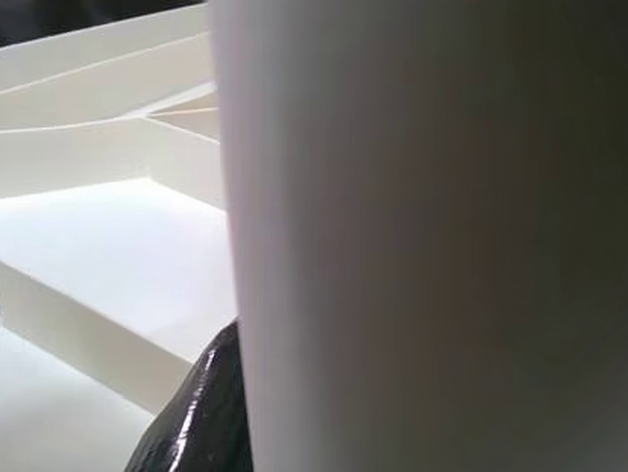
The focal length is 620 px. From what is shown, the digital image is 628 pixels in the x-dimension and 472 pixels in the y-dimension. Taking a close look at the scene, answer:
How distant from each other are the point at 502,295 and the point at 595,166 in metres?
0.011

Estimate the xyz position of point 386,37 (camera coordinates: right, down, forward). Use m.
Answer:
(0.005, -0.014, 0.043)

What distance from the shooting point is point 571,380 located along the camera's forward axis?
47 millimetres

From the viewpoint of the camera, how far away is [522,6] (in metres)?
0.039

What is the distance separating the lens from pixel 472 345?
0.155ft

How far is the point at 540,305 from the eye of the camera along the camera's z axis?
0.146 feet

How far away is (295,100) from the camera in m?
0.049

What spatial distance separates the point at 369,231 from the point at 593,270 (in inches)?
0.66

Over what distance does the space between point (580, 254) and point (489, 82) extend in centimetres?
1.4

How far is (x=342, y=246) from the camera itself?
49 millimetres

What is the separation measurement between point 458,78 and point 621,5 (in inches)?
0.43

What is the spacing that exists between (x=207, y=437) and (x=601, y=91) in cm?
4.8

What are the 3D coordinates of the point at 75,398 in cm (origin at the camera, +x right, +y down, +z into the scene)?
(-6.3, 4.3, 16.6)

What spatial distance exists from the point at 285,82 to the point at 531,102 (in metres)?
0.019

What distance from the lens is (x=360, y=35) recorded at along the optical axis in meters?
0.044

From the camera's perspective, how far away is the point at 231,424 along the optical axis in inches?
2.51

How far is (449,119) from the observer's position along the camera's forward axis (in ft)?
0.138

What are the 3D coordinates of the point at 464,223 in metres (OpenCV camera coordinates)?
(0.011, -0.001, 0.044)
